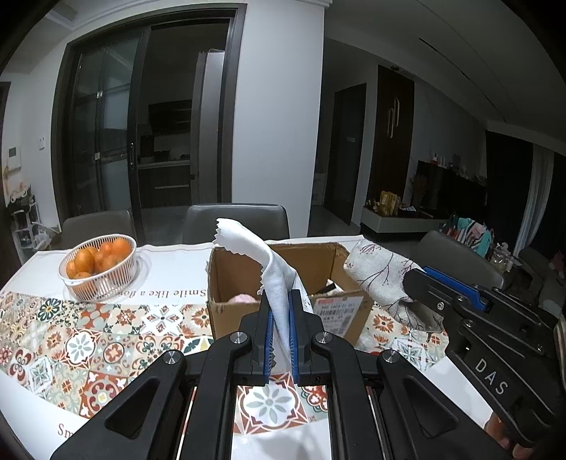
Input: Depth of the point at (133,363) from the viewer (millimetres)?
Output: 262
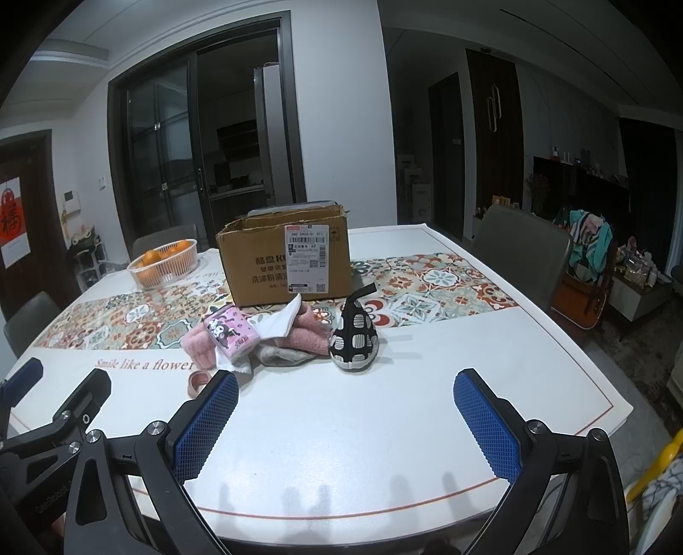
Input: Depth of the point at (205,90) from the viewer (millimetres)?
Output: 2436
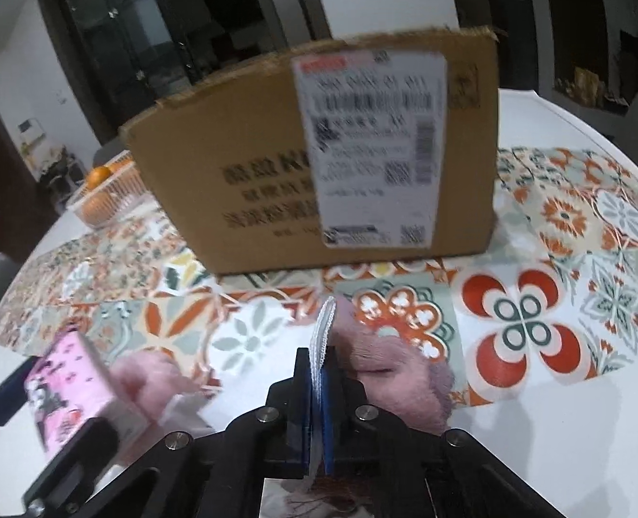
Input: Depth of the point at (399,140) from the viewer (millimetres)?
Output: 141
